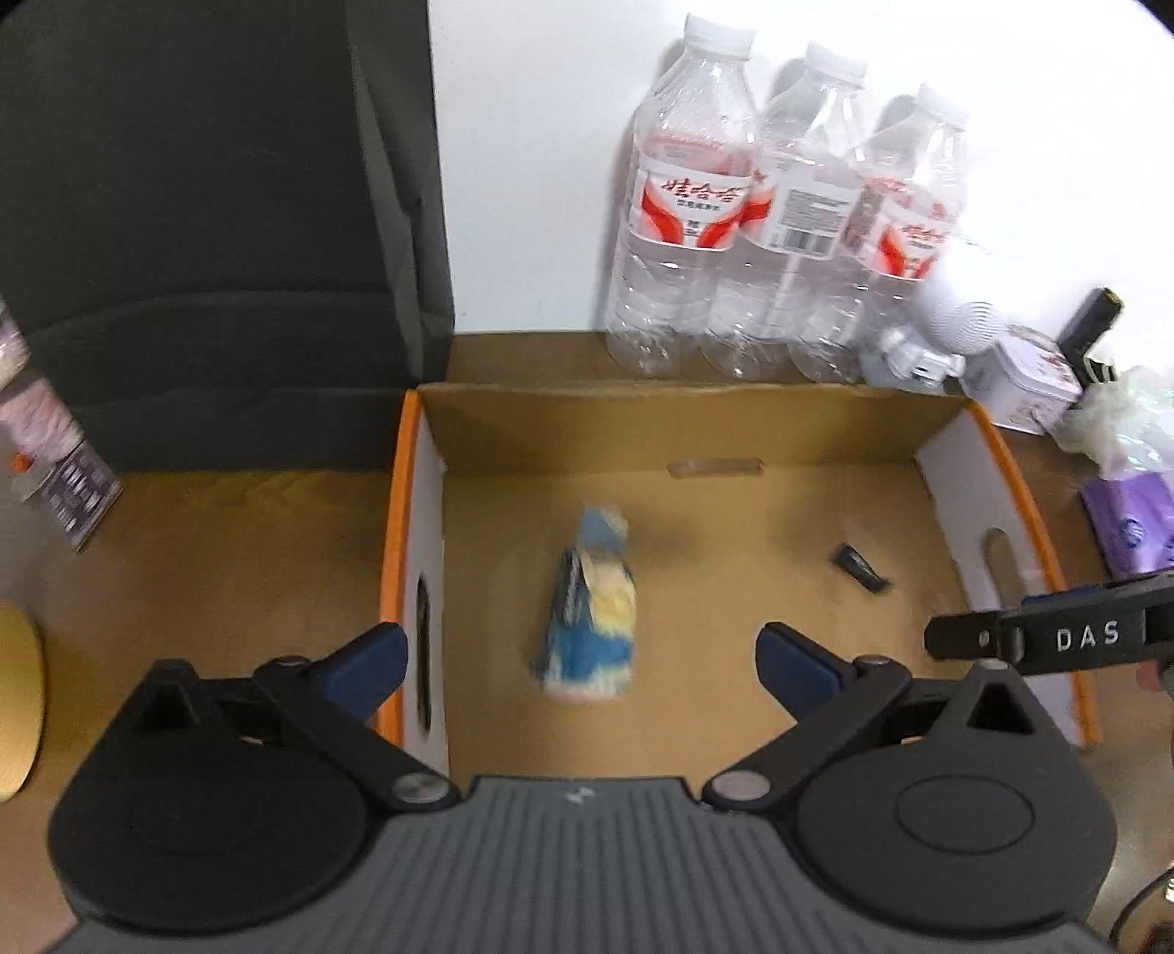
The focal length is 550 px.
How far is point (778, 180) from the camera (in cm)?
23.6
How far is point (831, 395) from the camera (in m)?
0.270
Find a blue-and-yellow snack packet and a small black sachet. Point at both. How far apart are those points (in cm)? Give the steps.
Blue-and-yellow snack packet: pixel (591, 605), depth ≈ 24.6 cm
Small black sachet: pixel (861, 567), depth ≈ 28.3 cm
Gap across the image ≈ 15.5 cm
Depth gap = 28.3 − 24.6 = 3.7 cm
Distance = √(gap across the image² + depth gap²) = √(15.5² + 3.7²) = 15.9 cm
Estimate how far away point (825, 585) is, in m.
0.283
